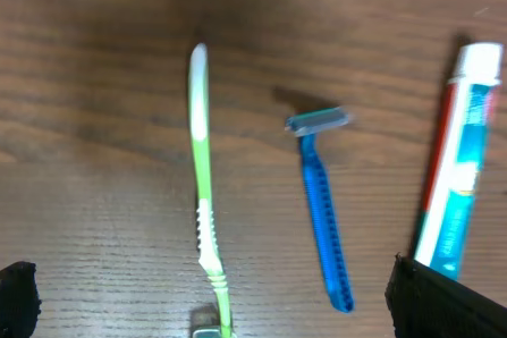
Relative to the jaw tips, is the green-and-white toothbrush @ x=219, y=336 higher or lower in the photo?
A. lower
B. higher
A
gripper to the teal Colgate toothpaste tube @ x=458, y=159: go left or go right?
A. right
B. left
A
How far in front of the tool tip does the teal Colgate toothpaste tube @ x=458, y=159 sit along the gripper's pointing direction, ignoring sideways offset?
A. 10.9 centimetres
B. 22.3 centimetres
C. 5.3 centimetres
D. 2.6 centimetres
A
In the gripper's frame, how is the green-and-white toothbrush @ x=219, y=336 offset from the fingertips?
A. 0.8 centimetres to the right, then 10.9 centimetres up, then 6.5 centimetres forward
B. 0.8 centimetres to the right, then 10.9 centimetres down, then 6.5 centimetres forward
B
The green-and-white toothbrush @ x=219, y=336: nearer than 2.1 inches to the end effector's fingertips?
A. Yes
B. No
B
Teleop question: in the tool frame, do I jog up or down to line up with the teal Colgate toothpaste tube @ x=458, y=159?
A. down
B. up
A
